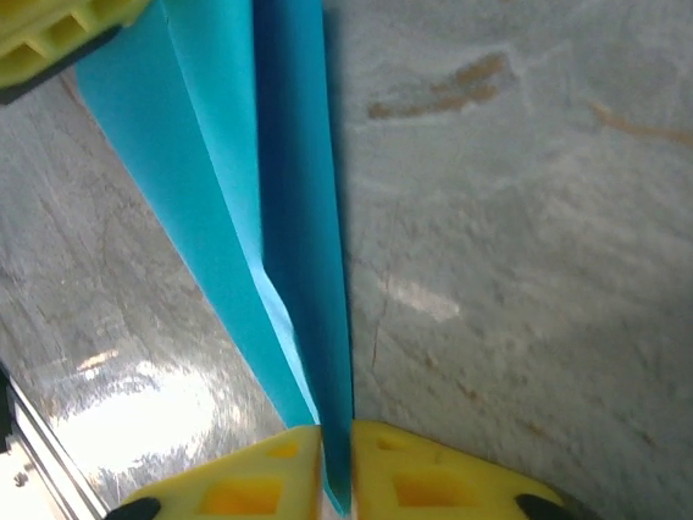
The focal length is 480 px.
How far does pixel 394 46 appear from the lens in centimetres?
7.3

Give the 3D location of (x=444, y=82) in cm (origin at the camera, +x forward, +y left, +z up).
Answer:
(6.9, -1.4, 2.6)

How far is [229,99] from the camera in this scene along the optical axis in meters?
0.095

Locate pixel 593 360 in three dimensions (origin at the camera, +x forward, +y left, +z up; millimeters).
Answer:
(63, -33, -13)

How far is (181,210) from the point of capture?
0.119 metres

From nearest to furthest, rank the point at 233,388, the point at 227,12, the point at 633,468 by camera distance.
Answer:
the point at 633,468, the point at 227,12, the point at 233,388

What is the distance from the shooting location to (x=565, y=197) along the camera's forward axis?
6.2cm

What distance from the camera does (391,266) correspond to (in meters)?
0.082

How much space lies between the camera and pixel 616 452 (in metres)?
0.063

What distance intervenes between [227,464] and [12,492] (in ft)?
1.317

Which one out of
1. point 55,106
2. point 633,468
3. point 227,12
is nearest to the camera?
point 633,468

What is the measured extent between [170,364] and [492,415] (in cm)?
10.3

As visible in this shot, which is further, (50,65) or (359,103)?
(50,65)

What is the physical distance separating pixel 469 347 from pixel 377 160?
3.4 centimetres

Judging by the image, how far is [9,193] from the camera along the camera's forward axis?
0.218 metres

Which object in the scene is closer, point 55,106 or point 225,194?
point 225,194

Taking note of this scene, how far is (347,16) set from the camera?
0.078 meters

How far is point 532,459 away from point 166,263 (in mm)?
104

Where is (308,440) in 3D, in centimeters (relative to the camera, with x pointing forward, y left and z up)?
(8.2, 0.7, -3.1)

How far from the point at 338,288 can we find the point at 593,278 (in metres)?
0.043

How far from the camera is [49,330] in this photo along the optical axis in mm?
217

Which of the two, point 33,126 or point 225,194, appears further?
point 33,126

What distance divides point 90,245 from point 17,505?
31.5 cm
